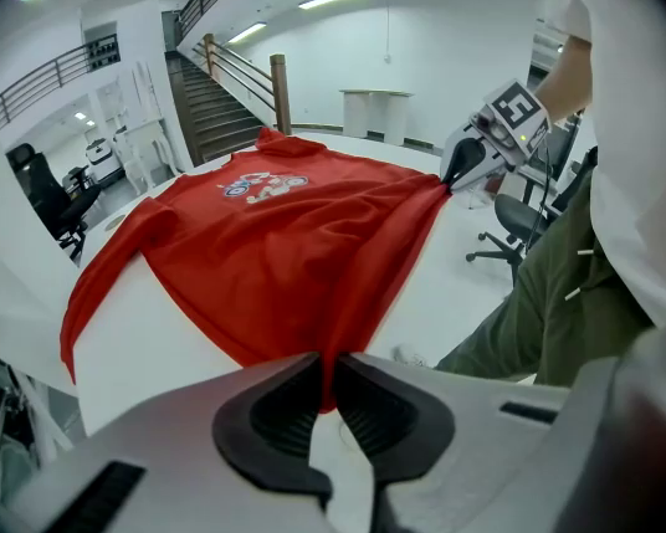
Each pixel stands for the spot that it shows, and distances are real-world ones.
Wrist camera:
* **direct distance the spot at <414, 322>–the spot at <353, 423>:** 98.7 cm
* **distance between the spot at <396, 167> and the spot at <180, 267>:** 37.7 cm
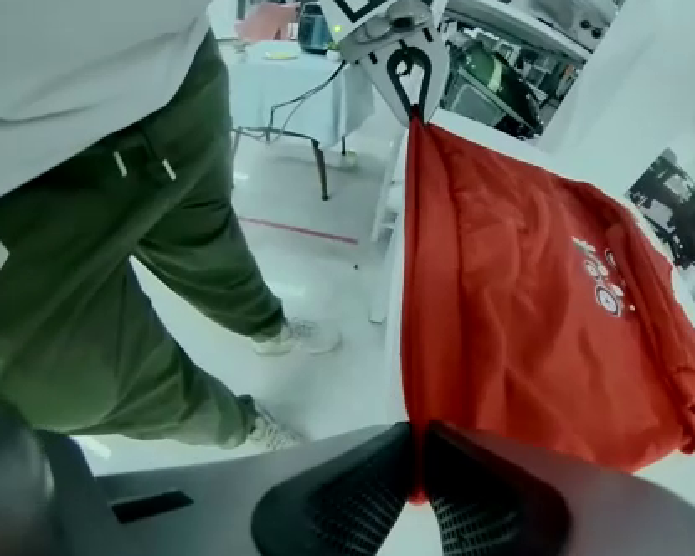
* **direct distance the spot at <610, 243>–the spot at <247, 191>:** 155.2 cm
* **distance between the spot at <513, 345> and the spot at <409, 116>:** 27.5 cm
